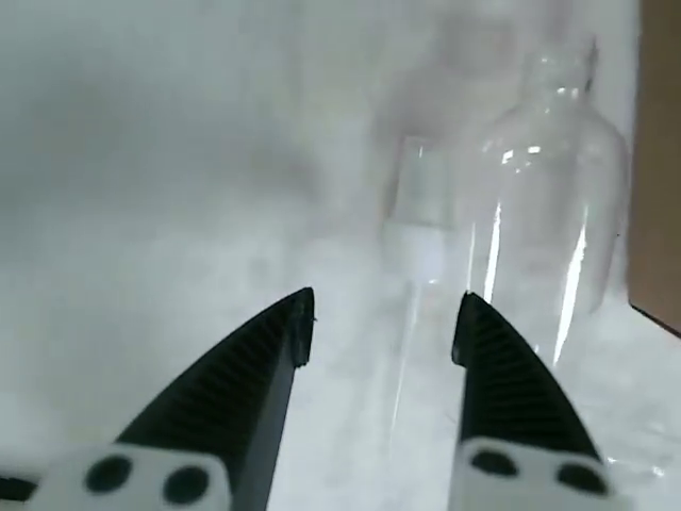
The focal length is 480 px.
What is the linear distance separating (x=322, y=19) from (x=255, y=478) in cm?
12.2

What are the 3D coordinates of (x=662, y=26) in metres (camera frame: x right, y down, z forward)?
(0.092, -0.068, 0.141)

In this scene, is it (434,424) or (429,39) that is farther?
(434,424)

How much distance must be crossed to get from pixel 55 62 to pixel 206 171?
5.0cm

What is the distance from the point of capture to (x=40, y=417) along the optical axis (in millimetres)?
165

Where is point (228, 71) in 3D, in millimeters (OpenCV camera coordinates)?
(-36, -54, 141)

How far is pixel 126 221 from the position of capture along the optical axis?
15.0 cm

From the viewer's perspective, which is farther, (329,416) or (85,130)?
(329,416)

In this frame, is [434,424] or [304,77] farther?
[434,424]

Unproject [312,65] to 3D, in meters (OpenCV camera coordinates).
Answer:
(-0.011, -0.057, 0.143)

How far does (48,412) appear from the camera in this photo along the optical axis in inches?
6.47

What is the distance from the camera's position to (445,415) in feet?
0.602

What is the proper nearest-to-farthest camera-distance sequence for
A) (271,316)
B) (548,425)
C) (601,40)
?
(548,425), (271,316), (601,40)

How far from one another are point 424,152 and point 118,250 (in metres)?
0.102

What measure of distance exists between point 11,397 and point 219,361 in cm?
10.7

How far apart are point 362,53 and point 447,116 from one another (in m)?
0.033

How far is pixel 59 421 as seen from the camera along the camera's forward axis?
0.166m

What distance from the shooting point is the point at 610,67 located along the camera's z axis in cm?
15.4

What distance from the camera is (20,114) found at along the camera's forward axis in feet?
0.452

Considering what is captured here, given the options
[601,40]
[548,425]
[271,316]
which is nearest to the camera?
[548,425]

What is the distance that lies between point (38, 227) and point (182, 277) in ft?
0.146

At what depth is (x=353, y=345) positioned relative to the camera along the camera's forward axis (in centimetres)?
17.1

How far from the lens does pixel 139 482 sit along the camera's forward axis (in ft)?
0.232
